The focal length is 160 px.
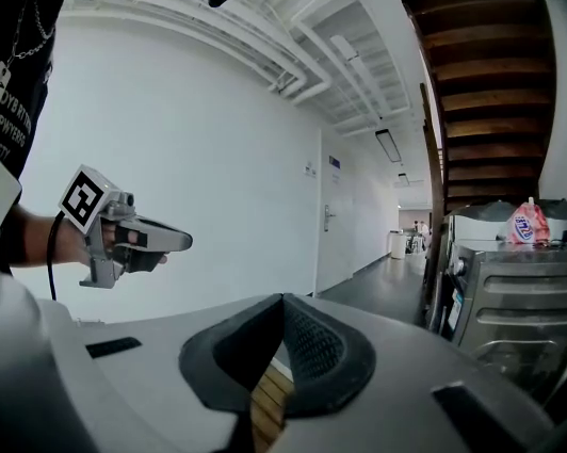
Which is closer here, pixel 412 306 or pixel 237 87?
pixel 237 87

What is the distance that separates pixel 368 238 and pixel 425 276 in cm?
137.3

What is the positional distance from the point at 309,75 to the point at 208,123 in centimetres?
124.4

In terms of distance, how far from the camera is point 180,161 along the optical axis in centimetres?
88.5

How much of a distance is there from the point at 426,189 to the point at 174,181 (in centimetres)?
576.5

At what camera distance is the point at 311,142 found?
1.768 metres

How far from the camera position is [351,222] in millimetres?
2536

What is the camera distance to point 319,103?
1750mm

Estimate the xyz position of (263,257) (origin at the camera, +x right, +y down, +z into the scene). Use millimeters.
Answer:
(-170, 269, 1375)

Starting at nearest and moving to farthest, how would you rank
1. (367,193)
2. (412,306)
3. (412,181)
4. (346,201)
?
(412,306) → (346,201) → (367,193) → (412,181)

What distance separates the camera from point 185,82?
806 millimetres

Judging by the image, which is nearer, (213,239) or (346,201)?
(213,239)

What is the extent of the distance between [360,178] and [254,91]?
7.842 ft

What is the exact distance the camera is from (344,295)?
1957 millimetres

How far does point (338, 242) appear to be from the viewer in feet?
7.404

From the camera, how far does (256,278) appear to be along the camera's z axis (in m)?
1.331

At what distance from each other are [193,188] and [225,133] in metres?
0.492

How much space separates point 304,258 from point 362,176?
2186 mm

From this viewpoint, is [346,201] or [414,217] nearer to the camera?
[346,201]

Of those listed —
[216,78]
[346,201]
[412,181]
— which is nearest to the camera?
[216,78]

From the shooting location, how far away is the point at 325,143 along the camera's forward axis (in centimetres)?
196.5

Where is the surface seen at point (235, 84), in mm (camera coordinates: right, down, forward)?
(-419, -1222, 1066)

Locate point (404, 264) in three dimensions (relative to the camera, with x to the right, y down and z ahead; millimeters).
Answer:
(3028, 997, 3462)
